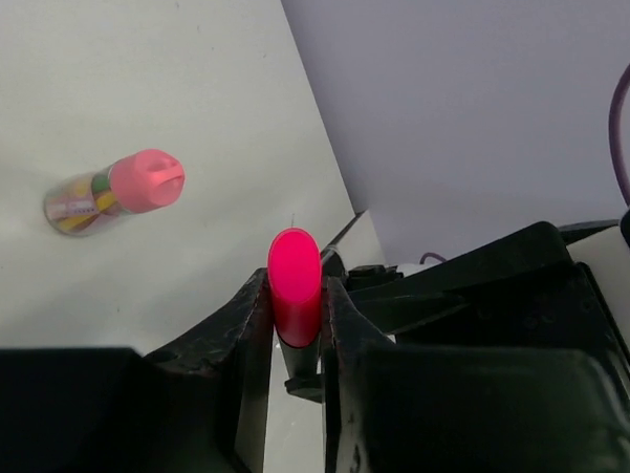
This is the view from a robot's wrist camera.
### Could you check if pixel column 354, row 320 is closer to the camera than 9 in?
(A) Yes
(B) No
A

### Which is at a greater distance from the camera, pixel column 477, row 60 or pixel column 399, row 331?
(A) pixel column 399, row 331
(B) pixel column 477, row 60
B

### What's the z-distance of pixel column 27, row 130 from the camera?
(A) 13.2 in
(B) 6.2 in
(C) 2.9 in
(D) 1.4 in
A

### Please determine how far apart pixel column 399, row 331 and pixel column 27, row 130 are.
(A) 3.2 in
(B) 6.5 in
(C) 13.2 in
C

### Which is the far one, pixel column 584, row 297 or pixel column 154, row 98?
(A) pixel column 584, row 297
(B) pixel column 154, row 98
B

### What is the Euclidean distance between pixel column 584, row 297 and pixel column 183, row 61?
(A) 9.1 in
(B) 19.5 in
B

